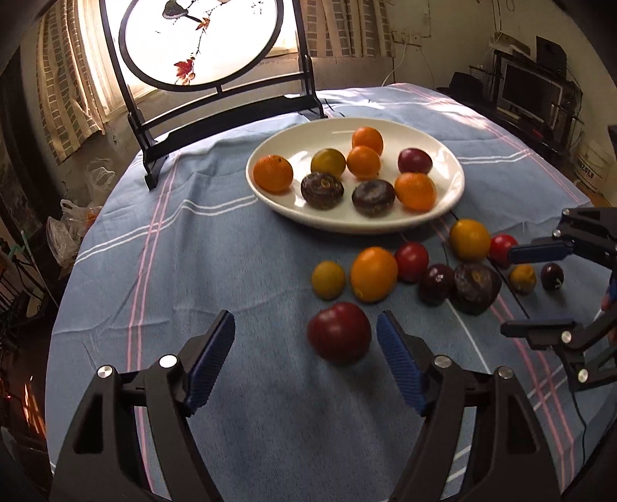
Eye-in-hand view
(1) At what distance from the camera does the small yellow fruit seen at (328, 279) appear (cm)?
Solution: 16.6 cm
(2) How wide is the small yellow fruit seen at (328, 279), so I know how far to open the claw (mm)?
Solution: 25 mm
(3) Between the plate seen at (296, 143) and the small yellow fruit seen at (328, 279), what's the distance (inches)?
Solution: 9.2 in
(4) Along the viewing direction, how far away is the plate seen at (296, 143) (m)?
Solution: 0.315 m
